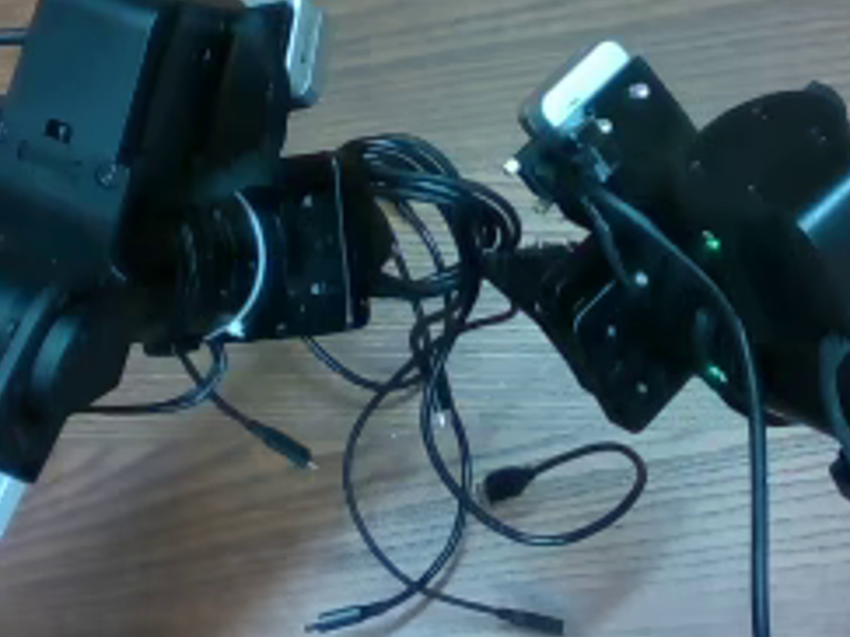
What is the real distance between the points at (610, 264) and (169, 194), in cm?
16.3
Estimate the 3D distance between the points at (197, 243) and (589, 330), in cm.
14.6
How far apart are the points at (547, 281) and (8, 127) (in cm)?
21.4
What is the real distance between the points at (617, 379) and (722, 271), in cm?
10.5
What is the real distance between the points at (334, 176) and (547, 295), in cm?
9.2
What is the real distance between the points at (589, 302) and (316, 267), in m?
0.099
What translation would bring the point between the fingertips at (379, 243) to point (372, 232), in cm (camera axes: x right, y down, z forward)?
-0.2, -0.5, -1.7
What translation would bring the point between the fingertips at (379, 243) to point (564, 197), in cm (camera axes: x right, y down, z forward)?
7.8, -1.9, -0.1
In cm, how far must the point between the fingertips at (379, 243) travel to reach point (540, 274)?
9.6
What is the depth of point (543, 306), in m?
0.594
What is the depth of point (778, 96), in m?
0.502
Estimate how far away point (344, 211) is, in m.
0.563
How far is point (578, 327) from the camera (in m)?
0.574
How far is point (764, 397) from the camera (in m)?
0.546
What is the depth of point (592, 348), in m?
0.581
